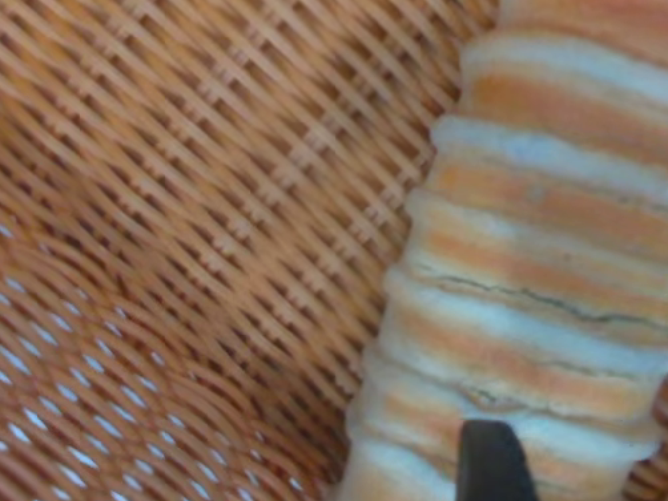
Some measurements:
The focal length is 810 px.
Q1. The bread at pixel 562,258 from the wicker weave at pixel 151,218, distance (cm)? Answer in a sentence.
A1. The real-world distance between the bread at pixel 562,258 and the wicker weave at pixel 151,218 is approximately 9.8 cm.

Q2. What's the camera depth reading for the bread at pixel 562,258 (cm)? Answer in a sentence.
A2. From the look of it, the bread at pixel 562,258 is 15.1 cm from the camera.

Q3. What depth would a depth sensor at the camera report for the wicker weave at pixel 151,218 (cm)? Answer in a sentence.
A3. The wicker weave at pixel 151,218 lies at roughly 19.6 cm from the camera.

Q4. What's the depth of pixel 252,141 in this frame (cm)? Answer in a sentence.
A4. Pixel 252,141 lies at roughly 19.4 cm from the camera.

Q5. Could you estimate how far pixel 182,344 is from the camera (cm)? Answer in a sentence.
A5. From the viewpoint of this photo, pixel 182,344 is 19.8 cm away.

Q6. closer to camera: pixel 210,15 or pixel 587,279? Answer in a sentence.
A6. Of pixel 210,15 and pixel 587,279, nearest the camera position is pixel 587,279.

